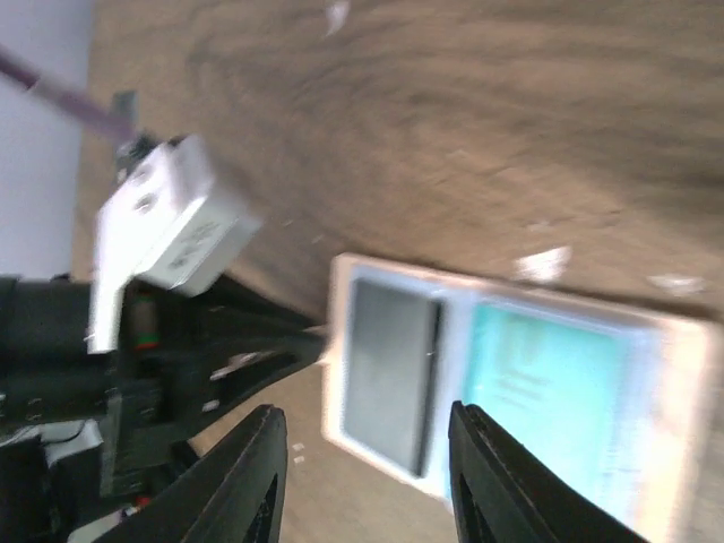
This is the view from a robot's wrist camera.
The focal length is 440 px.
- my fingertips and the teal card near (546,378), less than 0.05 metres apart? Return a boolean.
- False
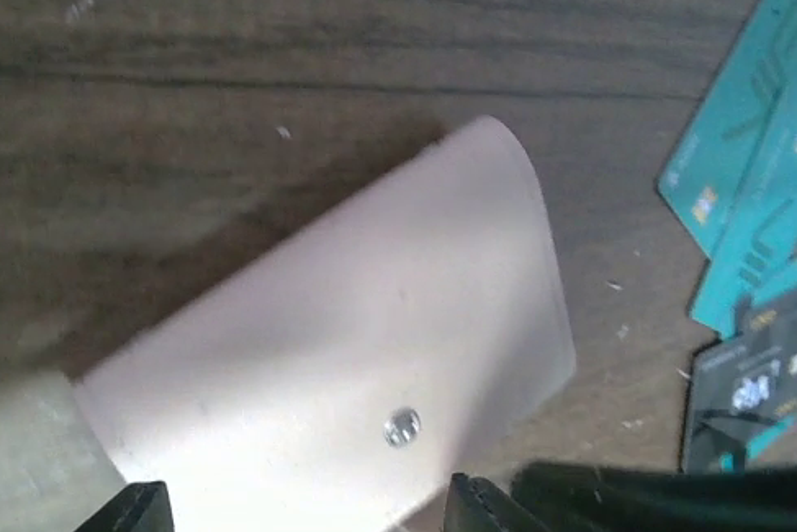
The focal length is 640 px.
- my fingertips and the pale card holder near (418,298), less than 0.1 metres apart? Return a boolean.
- True
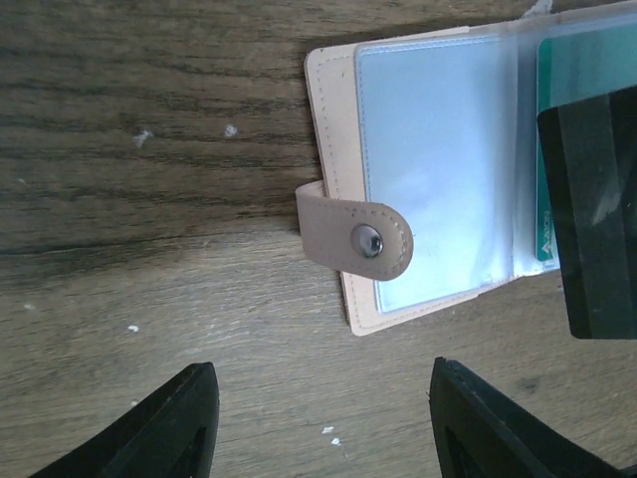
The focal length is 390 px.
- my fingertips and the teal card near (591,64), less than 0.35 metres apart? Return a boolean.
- True
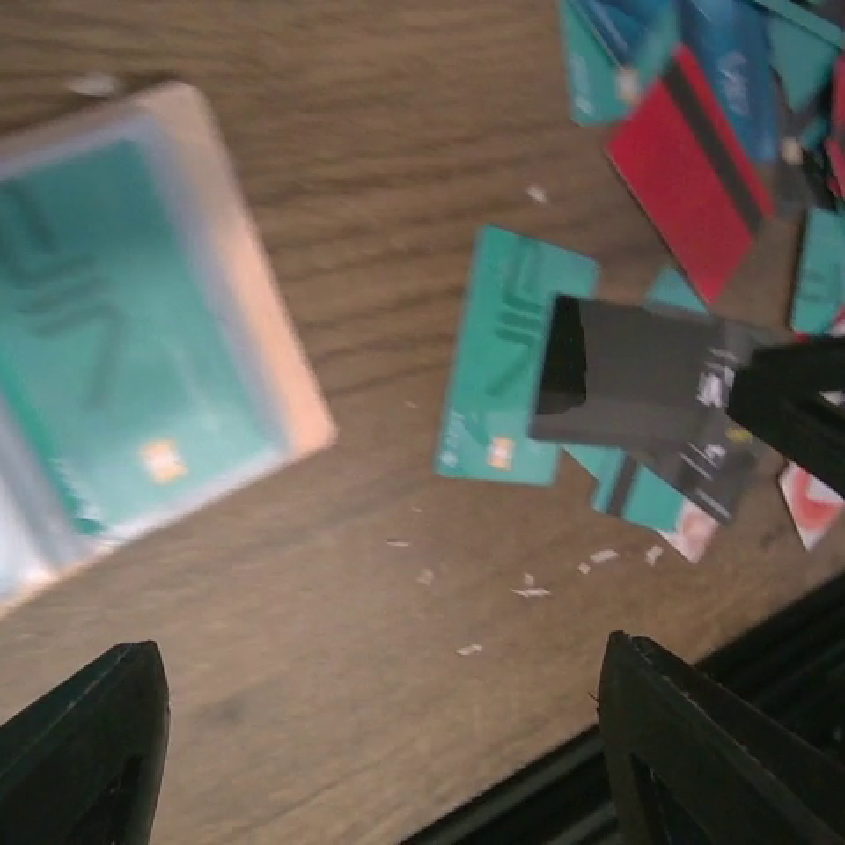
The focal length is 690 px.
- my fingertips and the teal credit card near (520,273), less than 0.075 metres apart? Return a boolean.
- False
